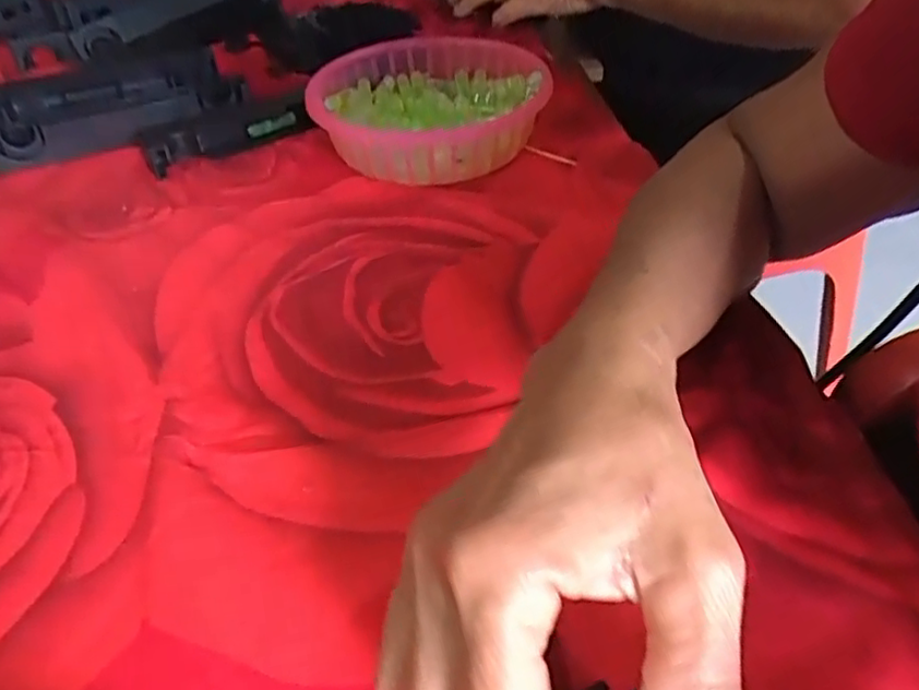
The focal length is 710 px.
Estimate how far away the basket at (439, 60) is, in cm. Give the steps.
Endpoints: (305, 91), (553, 91)
True span ≈ 18.4 cm
Apparent span = 553 - 305 = 248 px
Depth = focal length * true span / apparent span = 710 * 18.4 / 248 = 52.7 cm
